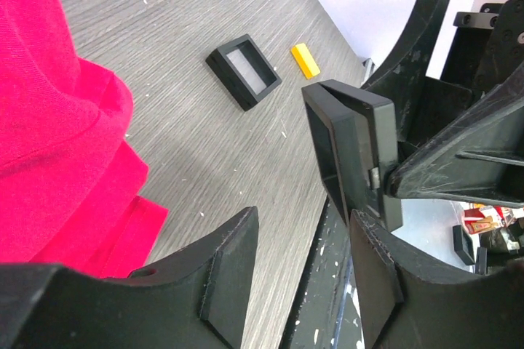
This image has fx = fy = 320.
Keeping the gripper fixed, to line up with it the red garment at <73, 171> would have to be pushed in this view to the right.
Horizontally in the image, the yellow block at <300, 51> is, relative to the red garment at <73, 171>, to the right.
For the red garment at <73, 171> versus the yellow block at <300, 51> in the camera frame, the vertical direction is down.
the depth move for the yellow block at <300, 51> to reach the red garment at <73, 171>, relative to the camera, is closer
